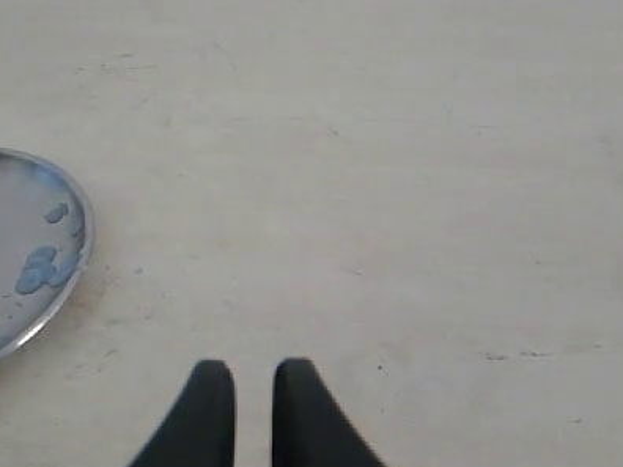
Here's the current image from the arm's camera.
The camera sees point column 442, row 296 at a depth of 0.370 metres.
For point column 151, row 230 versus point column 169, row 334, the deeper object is point column 151, row 230.
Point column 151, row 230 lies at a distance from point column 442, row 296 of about 0.157 metres.
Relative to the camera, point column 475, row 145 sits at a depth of 0.470 metres.
